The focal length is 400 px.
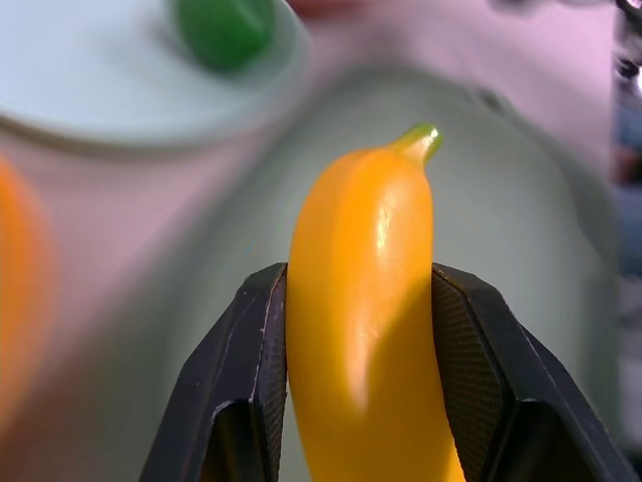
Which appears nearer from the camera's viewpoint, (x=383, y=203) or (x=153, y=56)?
(x=383, y=203)

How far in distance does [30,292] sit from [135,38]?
0.493ft

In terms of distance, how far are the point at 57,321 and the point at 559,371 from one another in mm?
145

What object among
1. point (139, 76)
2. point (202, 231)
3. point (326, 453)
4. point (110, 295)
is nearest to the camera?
point (326, 453)

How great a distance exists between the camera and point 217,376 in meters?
0.06

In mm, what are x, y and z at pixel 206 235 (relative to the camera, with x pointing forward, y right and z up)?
(161, -47, 4)

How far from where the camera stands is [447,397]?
8.0 cm

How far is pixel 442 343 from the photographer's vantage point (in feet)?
0.28

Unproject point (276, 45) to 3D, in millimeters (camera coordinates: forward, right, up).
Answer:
(222, -26, 113)

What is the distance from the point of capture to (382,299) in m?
0.08

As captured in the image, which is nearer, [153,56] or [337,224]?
[337,224]

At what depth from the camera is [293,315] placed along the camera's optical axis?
0.280 ft

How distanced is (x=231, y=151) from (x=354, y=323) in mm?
136

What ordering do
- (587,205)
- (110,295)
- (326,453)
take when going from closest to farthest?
(326,453) → (110,295) → (587,205)

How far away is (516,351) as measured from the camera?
6.3cm

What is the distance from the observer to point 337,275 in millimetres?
82

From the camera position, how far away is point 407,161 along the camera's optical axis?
10.4 centimetres

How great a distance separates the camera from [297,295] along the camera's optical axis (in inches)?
3.39

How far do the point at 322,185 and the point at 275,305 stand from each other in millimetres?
33

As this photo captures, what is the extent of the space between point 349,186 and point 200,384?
5.2 centimetres

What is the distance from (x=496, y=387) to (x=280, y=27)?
0.22 meters

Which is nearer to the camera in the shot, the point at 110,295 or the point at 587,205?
the point at 110,295

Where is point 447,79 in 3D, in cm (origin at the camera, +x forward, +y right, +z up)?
(27.7, 8.9, 11.7)
